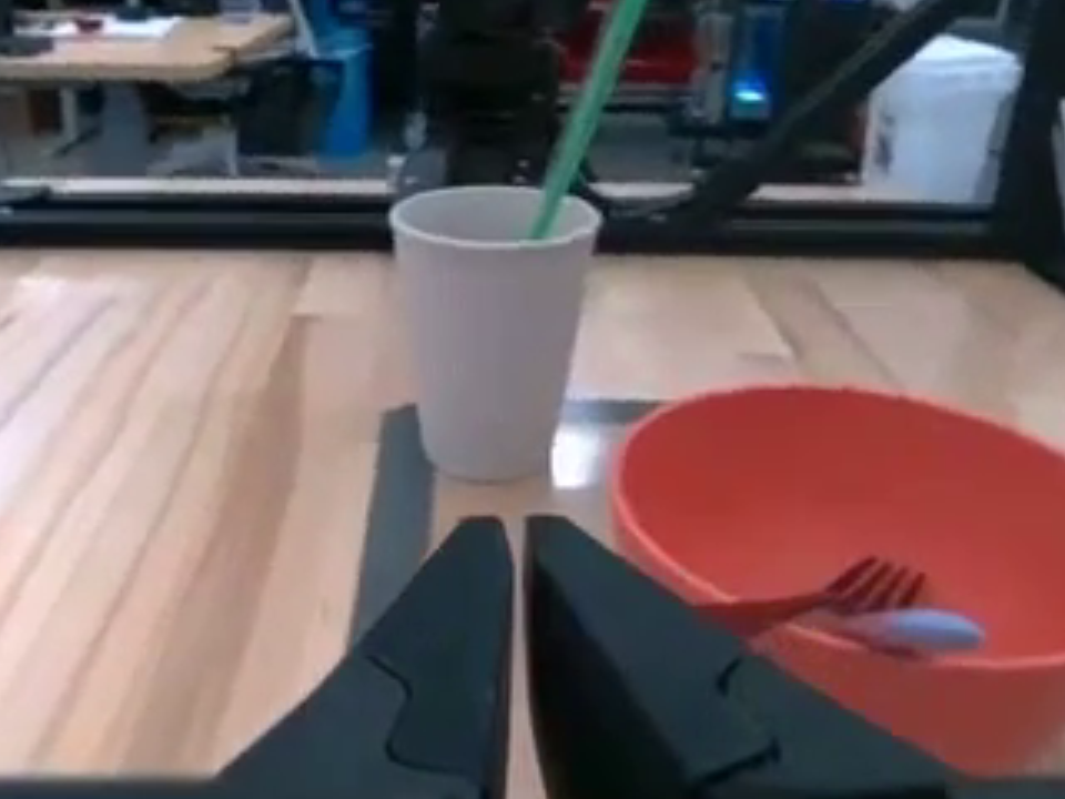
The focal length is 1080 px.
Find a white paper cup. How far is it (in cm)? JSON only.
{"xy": [490, 287], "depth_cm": 41.2}
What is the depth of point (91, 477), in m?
0.463
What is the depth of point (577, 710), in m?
0.081
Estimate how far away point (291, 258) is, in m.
0.730
